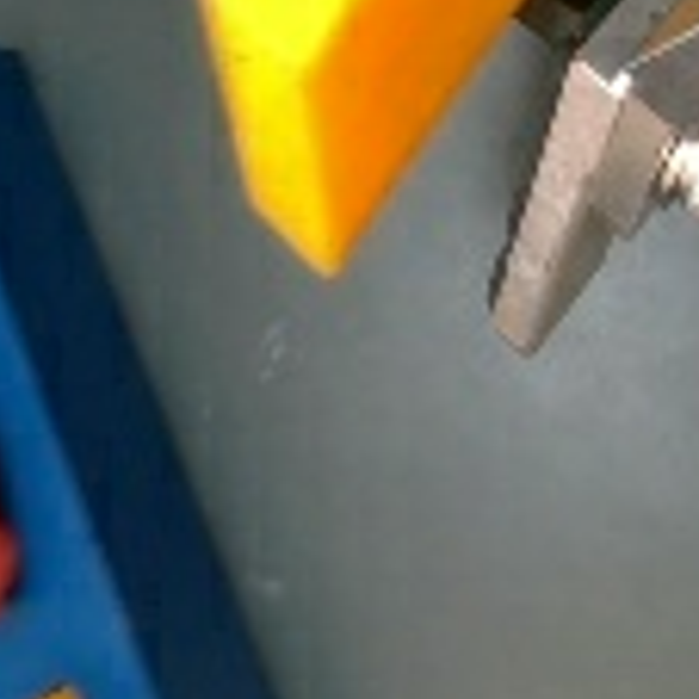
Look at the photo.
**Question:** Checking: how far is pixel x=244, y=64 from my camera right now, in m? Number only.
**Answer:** 0.144

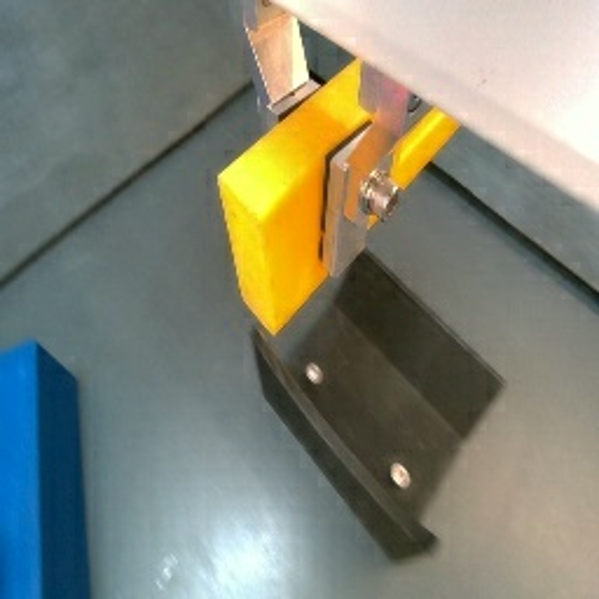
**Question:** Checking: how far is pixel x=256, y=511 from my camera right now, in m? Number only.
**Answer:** 0.238

